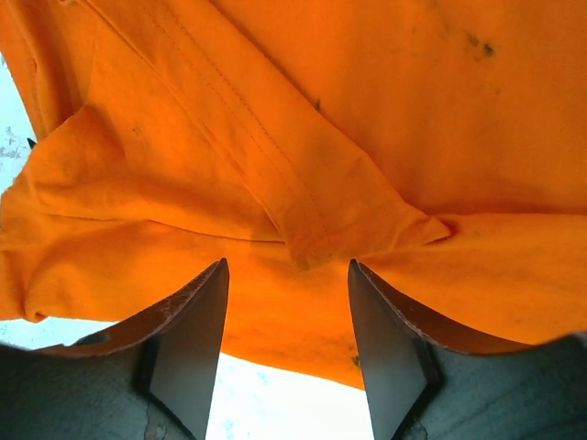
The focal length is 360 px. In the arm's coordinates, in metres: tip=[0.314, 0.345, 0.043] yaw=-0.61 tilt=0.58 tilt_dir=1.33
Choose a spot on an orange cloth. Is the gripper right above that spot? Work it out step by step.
Orange cloth: at (290, 139)
Where the gripper would land: (296, 253)
Gap right in the picture ≈ -0.003 m
Gap up in the picture ≈ 0.052 m
Picture right, in the arm's axes = (cos(yaw), sin(yaw)) = (cos(-0.61), sin(-0.61)) = (0.820, -0.573)
Picture up, in the arm's axes = (-sin(yaw), cos(yaw)) = (0.573, 0.820)
Move = gap right * picture right + gap up * picture up = -0.003 * (0.820, -0.573) + 0.052 * (0.573, 0.820) = (0.027, 0.044) m
Target = tip + move = (0.314, 0.345) + (0.027, 0.044) = (0.341, 0.389) m
Length of the move = sqrt(0.027^2 + 0.044^2) = 0.052 m
Lined up (within 0.02 m)? 0.052 >= 0.02, so no
